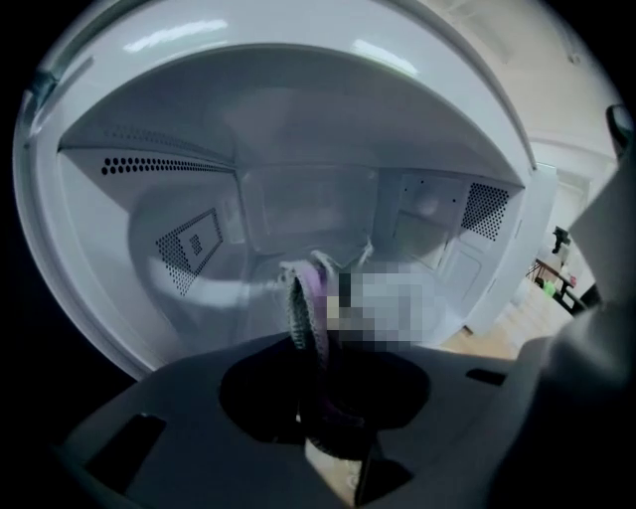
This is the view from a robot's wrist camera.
Q: distance between the surface at x=393, y=189 and the surface at x=434, y=266? Report lengths in cm. Round it. Number only.
16
Check: the surface at x=434, y=266 nearer than 11 centimetres to camera?
no
Would the surface at x=372, y=179 be more than 20 centimetres from the camera in this shot?
yes
how far between the surface at x=407, y=196 and the surface at x=441, y=208
Report lengths in cm. Round it. Number only.
7
How far is the surface at x=423, y=169 from where the picture was taken? Report lengths in cm. Round it. Number only.
19
Checking: how far is the surface at x=441, y=208 from my camera right now? Report lengths in cm. Round it. Number only.
17
Camera-wise, the surface at x=393, y=189 or the surface at x=423, y=217, which is closer?
surface at x=423, y=217
